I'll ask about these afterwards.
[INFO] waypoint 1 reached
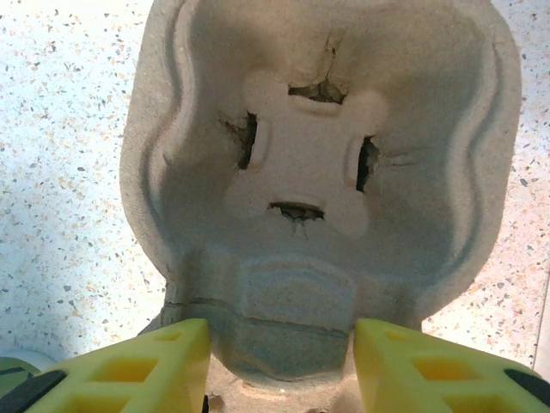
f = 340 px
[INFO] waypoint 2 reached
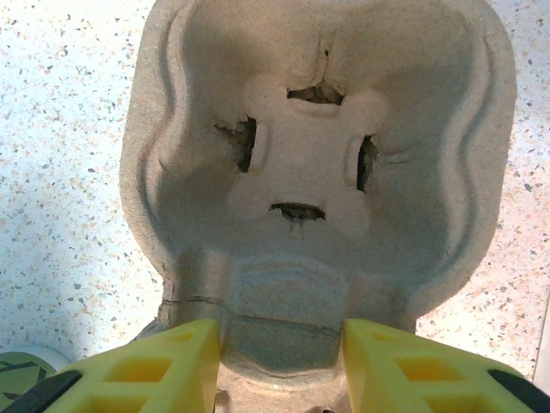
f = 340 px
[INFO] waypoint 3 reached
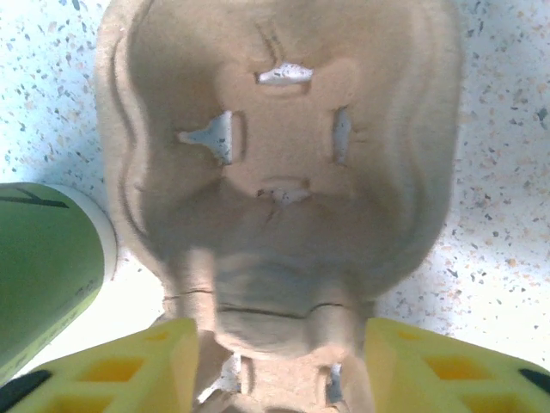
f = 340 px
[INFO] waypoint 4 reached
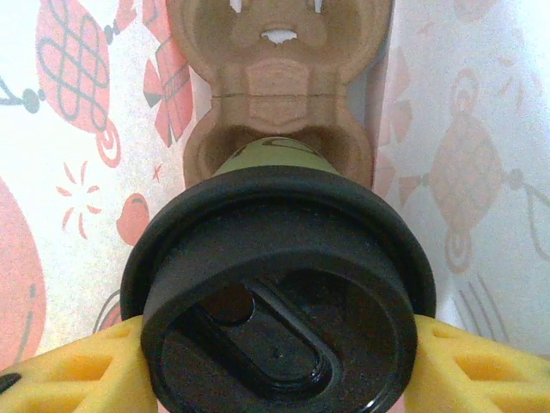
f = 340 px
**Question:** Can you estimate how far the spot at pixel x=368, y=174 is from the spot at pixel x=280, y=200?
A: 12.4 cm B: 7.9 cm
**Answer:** A: 12.4 cm

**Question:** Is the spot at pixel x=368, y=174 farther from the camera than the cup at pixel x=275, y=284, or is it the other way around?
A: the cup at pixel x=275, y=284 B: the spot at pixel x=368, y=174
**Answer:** B: the spot at pixel x=368, y=174

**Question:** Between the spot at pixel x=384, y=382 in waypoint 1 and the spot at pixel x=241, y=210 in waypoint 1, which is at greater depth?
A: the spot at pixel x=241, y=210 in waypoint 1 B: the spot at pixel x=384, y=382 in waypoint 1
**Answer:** A: the spot at pixel x=241, y=210 in waypoint 1

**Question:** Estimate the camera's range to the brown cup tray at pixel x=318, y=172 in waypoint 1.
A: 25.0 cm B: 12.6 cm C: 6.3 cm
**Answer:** B: 12.6 cm

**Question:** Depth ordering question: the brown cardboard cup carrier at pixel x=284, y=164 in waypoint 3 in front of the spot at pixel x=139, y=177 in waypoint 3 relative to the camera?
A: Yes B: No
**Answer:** B: No

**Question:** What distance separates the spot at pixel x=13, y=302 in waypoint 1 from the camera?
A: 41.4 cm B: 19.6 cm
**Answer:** B: 19.6 cm

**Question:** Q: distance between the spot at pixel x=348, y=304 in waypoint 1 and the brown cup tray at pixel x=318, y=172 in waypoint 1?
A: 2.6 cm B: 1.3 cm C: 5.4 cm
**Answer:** C: 5.4 cm

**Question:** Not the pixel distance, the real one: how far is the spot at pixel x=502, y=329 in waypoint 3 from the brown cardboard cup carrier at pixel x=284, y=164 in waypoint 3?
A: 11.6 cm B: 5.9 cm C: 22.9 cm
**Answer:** A: 11.6 cm

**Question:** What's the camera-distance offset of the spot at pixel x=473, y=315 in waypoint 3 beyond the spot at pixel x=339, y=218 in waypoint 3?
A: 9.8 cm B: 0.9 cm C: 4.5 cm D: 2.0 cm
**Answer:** D: 2.0 cm

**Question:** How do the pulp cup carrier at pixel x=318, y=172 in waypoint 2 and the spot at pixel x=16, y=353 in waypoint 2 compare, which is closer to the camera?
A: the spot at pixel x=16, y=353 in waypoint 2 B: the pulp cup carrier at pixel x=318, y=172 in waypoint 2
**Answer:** B: the pulp cup carrier at pixel x=318, y=172 in waypoint 2

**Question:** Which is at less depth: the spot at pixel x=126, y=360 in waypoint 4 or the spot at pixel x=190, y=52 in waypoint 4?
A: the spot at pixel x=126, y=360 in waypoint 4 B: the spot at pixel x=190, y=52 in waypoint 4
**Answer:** A: the spot at pixel x=126, y=360 in waypoint 4

